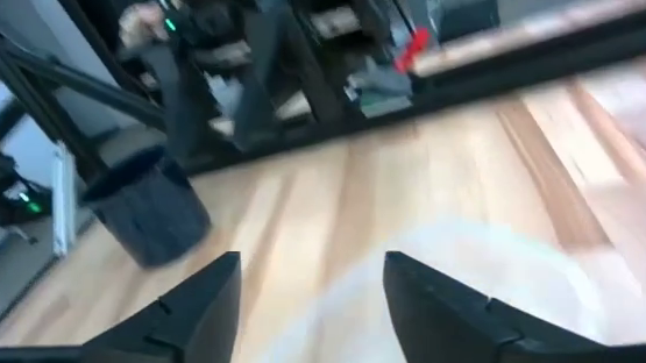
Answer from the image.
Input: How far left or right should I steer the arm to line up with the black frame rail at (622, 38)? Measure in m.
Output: 0.281 m right
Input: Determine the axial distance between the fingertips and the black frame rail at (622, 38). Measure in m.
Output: roughly 0.260 m
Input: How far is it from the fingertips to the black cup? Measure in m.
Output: roughly 0.255 m
